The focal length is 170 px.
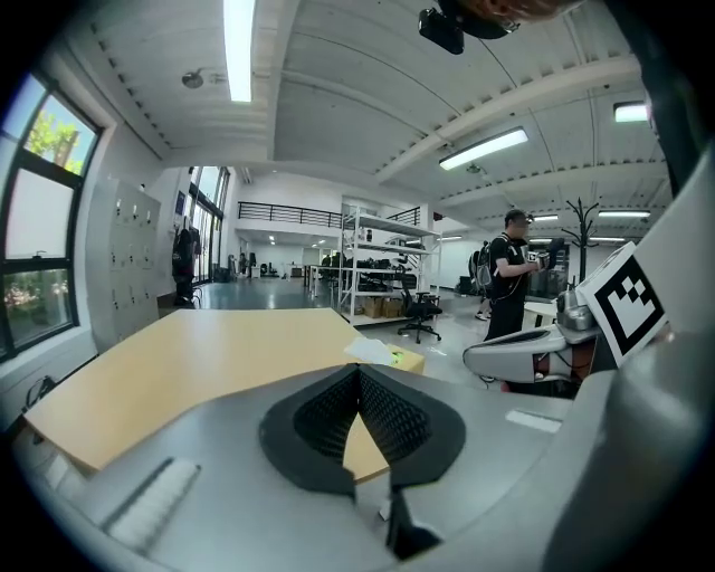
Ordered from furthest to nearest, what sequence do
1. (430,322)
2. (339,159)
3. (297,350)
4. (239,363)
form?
(430,322) > (339,159) > (297,350) > (239,363)

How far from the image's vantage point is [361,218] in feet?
8.31

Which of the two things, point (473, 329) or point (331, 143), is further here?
point (473, 329)

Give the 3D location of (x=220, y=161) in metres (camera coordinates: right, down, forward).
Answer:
(-2.019, -1.817, 1.751)

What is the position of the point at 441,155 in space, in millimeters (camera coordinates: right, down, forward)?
(1289, -1963, 2054)

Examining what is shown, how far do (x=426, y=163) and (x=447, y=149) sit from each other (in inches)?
19.34

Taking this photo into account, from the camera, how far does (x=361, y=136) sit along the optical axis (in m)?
1.88

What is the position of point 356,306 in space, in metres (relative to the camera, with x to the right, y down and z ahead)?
(-0.007, 0.399, 2.953)

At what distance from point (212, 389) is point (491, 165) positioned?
370.0 cm

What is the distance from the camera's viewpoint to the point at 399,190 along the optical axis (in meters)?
3.26

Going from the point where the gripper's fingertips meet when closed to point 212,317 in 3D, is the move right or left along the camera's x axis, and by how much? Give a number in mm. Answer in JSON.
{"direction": "left", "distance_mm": 757}

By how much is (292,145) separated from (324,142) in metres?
0.50

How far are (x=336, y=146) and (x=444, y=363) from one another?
3261mm

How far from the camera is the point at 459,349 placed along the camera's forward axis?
6.658 feet

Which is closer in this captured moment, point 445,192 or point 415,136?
point 415,136

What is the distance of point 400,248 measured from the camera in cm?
284.6

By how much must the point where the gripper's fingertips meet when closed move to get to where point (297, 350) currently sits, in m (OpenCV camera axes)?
(-0.215, 0.177, 0.437)

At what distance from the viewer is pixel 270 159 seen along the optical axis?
2035mm

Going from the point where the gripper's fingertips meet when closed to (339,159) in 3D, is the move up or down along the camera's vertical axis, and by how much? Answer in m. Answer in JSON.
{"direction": "up", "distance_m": 2.140}

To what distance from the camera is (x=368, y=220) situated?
266.2cm

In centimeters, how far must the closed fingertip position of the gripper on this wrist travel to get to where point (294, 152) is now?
315.1

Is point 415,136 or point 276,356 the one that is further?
point 415,136

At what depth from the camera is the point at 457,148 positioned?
178.4cm

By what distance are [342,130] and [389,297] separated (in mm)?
2609

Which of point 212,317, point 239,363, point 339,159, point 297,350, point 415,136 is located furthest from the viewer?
point 339,159

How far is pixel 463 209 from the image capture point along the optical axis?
3895mm

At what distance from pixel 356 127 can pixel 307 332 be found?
2.43m
